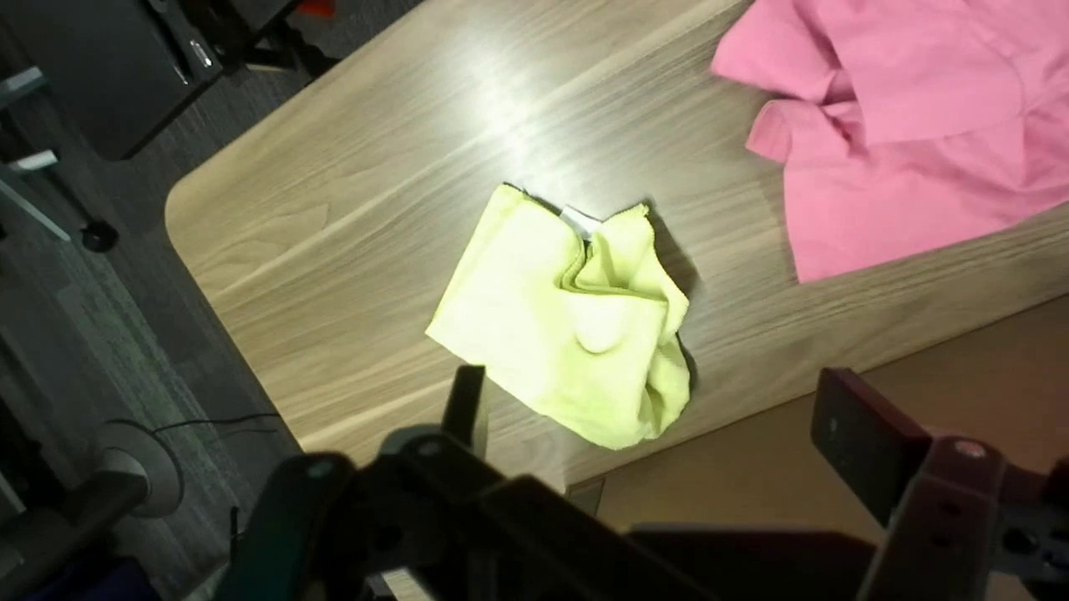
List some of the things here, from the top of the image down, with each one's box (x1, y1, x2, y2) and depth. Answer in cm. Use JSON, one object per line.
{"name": "pink cloth", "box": [712, 0, 1069, 282], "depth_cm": 37.7}
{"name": "black office chair", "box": [0, 68, 118, 252], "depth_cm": 151.8}
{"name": "yellow cloth", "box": [427, 184, 689, 449], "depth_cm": 46.7}
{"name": "cardboard box", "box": [580, 297, 1069, 599], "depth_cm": 36.8}

